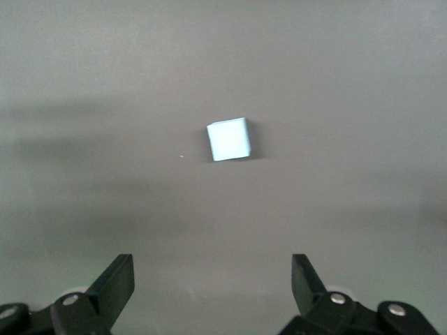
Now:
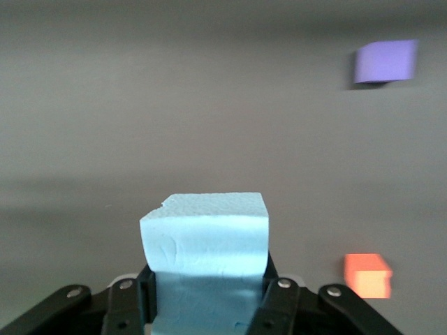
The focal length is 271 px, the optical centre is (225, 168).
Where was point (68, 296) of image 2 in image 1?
on the gripper
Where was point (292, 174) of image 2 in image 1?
[414, 105]
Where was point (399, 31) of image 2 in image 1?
out of view
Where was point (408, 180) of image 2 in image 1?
out of view
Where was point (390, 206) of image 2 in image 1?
out of view
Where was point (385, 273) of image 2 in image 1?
out of view
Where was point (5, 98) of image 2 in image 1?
[64, 27]
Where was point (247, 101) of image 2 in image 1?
[366, 14]
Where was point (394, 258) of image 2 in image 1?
out of view
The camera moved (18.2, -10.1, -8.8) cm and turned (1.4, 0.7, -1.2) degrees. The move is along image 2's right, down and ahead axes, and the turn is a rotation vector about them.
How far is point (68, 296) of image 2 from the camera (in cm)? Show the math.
Match in image 1: it moves with the camera, so can't triangulate
Depth by eye ≈ 10.7 cm
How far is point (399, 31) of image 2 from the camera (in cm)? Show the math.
Match in image 1: out of view, so can't triangulate
Depth by eye ≈ 46.7 cm
